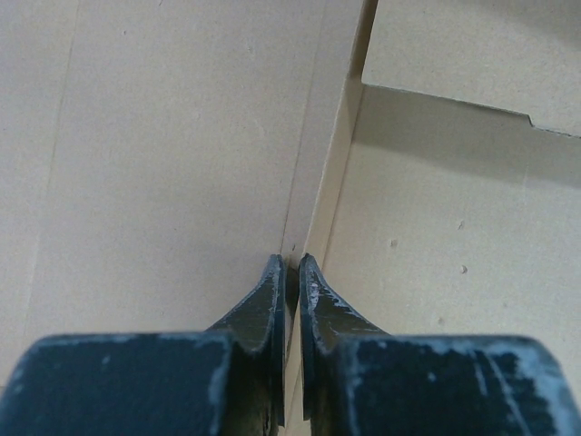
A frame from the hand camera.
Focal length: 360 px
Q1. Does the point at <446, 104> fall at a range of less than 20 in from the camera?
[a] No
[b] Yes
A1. b

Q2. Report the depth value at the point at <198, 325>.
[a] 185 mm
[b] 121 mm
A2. a

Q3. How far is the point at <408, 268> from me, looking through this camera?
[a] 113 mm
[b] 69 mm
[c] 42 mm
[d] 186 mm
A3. d

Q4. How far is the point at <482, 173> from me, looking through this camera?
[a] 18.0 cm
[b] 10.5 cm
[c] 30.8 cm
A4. a

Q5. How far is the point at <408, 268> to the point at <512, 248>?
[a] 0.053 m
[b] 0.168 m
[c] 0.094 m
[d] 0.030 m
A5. a

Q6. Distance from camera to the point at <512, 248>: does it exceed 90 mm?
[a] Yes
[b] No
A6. a

